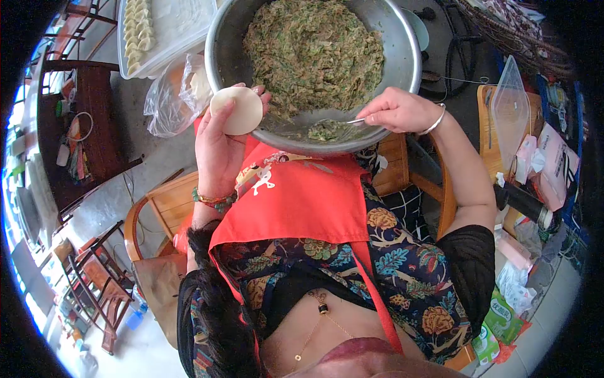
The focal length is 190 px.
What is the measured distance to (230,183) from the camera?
273 millimetres

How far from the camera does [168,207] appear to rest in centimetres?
68.4

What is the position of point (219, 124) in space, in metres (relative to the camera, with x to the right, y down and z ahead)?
(-0.101, -0.077, 0.219)

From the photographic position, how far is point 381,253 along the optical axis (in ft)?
0.60

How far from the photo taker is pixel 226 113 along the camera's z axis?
223mm

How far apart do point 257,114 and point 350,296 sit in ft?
0.81

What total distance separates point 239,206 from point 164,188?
564 millimetres

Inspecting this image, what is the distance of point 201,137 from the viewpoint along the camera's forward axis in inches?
8.75

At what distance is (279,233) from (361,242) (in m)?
0.09

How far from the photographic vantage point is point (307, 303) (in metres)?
0.16

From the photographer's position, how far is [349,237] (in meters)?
0.20

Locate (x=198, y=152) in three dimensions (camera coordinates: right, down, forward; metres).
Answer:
(-0.133, -0.044, 0.228)

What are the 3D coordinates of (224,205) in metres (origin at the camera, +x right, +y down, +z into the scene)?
(-0.114, 0.029, 0.276)

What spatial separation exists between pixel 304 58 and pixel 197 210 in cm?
33.7

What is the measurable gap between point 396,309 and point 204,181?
27.3 centimetres

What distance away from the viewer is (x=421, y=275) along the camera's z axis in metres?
0.16

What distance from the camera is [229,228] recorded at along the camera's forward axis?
20.0cm
